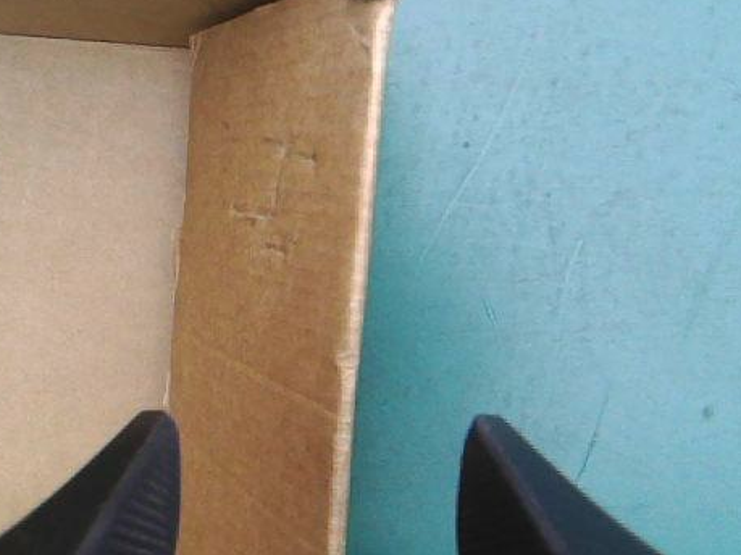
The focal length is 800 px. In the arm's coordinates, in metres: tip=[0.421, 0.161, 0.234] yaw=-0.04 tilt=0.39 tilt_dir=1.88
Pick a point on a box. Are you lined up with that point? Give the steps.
Box: at (87, 137)
Where the gripper would land: (343, 417)
Error right in the picture ~ -0.095 m
Error up in the picture ~ 0.071 m
Picture right, in the arm's axes = (cos(yaw), sin(yaw)) = (cos(-0.04), sin(-0.04)) = (0.999, -0.040)
Picture up, in the arm's axes = (-sin(yaw), cos(yaw)) = (0.040, 0.999)
Move = error right * picture right + error up * picture up = -0.095 * (0.999, -0.040) + 0.071 * (0.040, 0.999) = (-0.092, 0.075) m
New position = tip + move = (0.421, 0.161) + (-0.092, 0.075) = (0.329, 0.236) m
Distance to move = sqrt((-0.092)**2 + 0.075**2) = 0.119 m
Lined up (within 0.02 m)? 0.119 >= 0.02, so no
